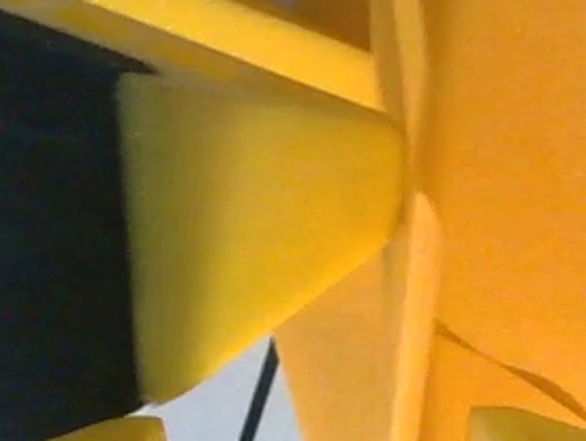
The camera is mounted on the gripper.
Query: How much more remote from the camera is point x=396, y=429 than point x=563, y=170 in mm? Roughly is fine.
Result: 21 mm.
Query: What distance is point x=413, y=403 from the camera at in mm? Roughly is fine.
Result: 142 mm.
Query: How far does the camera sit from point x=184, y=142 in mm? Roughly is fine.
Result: 79 mm.
